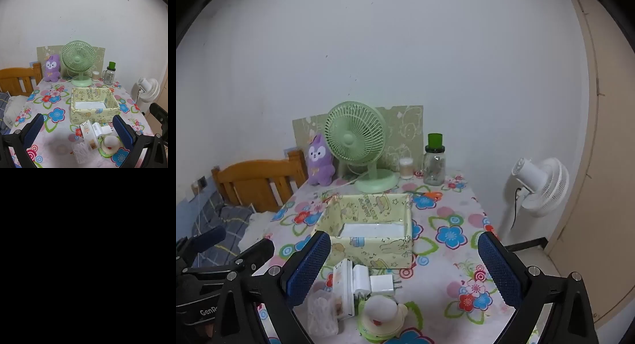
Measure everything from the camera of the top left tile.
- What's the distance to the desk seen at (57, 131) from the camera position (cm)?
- ~28.6cm
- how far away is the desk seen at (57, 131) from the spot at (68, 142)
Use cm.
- ~6.8cm
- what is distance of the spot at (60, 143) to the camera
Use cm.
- ~23.9cm
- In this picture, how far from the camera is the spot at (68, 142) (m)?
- ~0.249m
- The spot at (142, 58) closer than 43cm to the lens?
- No
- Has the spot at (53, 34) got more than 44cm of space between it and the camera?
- Yes
